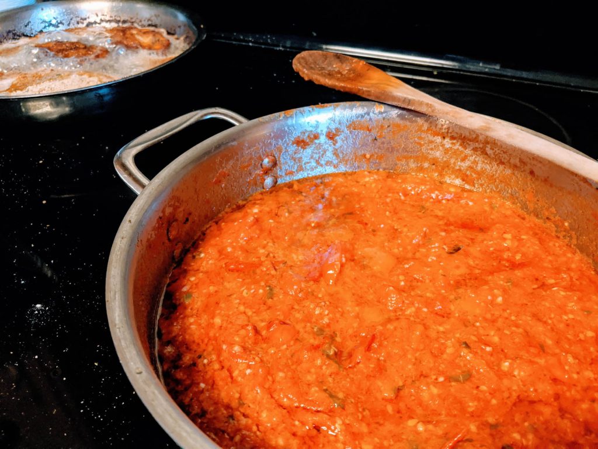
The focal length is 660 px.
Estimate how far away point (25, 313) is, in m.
0.54
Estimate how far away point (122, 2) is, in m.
0.81
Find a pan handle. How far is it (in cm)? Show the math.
Pixel: (158, 136)
Edges: (117, 171), (226, 109)
Apparent span = sqrt((226 - 117)^2 + (171 - 109)^2) = 125 px
True span: about 10.5 cm
Depth = focal length * true span / apparent span = 660 * 10.5 / 125 = 55.4 cm
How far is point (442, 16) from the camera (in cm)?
75.4
